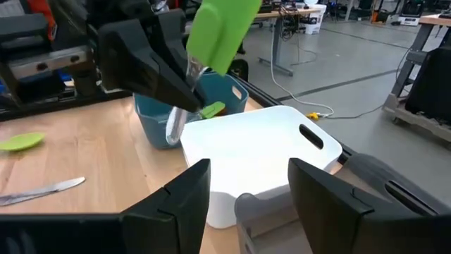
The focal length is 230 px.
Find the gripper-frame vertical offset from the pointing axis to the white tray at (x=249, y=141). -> 11cm down
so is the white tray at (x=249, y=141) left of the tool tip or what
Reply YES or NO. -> NO
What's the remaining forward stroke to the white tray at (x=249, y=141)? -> 27cm
